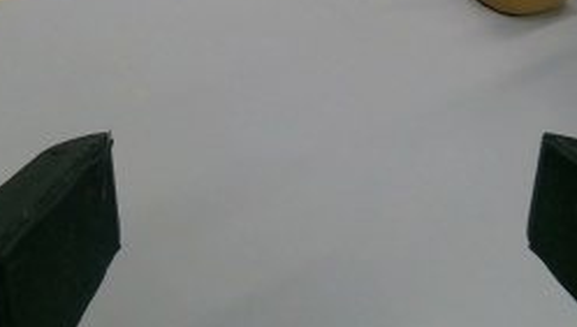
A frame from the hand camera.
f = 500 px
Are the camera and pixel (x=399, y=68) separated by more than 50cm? Nope
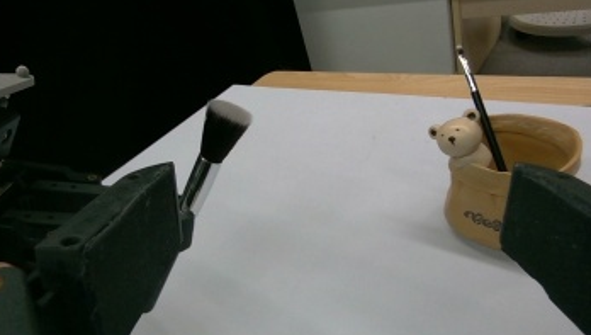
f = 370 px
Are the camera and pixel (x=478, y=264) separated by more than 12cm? Yep
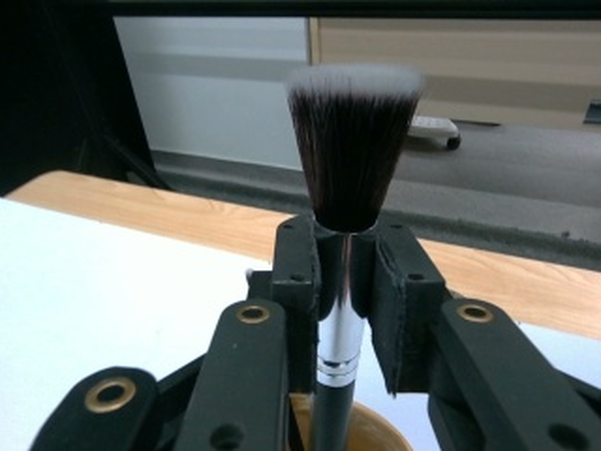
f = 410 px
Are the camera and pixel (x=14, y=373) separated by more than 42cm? Nope
